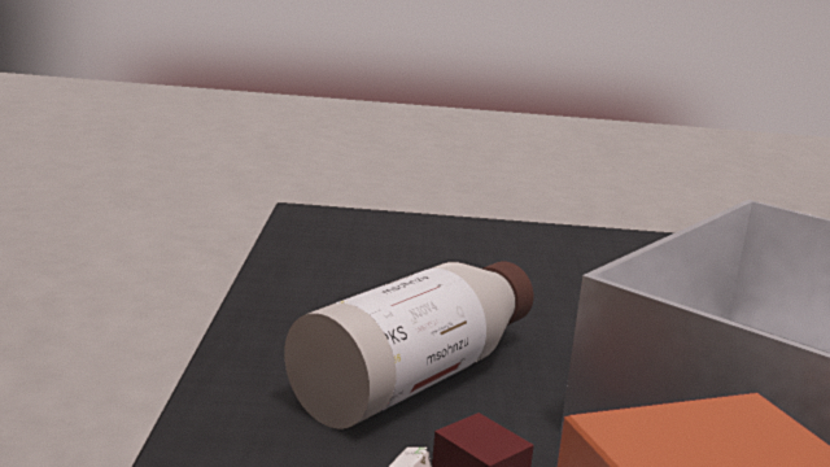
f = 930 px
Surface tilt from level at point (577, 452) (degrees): 90°
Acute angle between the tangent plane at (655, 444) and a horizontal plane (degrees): 0°
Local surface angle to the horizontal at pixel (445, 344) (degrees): 78°
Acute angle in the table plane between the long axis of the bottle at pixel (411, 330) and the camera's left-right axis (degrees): 50°
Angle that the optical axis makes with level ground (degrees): 19°
